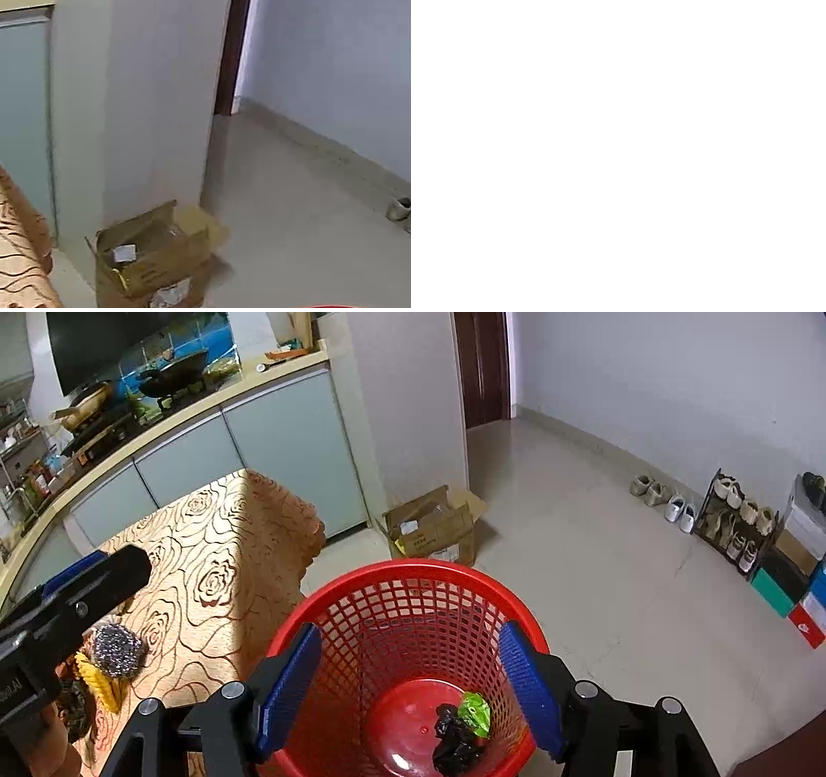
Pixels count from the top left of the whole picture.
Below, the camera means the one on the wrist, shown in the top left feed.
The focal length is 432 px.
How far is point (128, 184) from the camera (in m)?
1.007
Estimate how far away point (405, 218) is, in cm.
170.1
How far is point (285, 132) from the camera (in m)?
2.289
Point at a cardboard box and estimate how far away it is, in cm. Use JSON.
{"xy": [149, 268], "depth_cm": 96.2}
